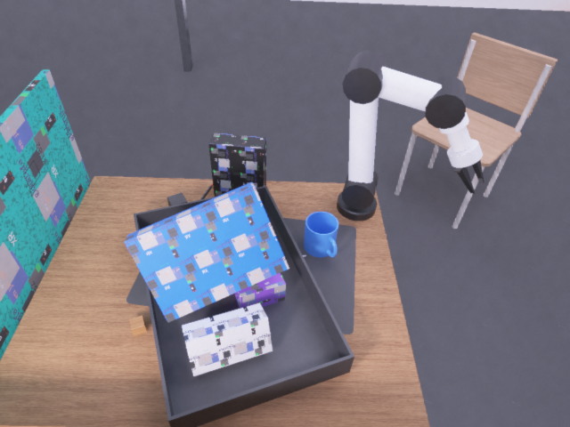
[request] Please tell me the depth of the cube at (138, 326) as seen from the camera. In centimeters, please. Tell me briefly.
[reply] I'd estimate 101.2 cm.
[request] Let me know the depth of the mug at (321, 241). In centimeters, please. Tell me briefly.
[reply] Close to 117.7 cm.
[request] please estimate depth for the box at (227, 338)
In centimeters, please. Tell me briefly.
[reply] 92.9 cm.
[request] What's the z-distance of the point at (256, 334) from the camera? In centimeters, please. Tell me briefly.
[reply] Roughly 95.1 cm.
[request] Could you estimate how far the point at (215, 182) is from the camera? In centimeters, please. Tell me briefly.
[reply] It's 135.2 cm away.
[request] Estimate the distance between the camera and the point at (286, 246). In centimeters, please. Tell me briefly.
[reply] I'd say 123.9 cm.
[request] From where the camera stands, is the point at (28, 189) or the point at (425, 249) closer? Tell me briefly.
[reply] Going with the point at (28, 189).
